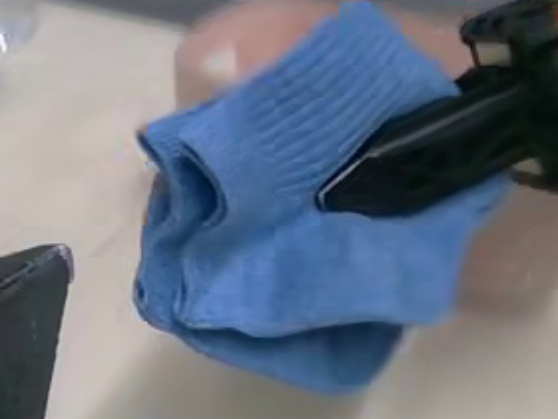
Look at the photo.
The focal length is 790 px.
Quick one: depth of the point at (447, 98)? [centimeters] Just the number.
24
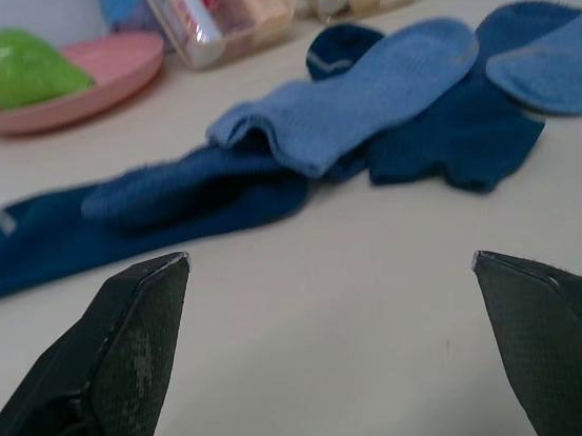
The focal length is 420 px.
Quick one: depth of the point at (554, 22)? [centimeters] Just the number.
31
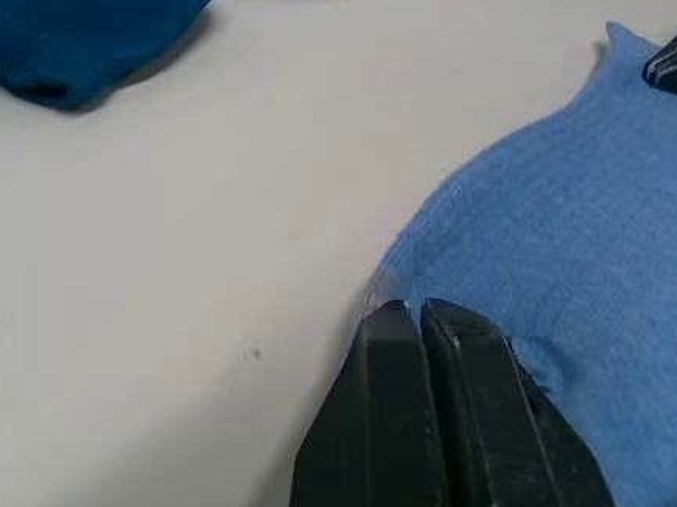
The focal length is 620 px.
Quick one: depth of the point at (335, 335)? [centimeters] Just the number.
11
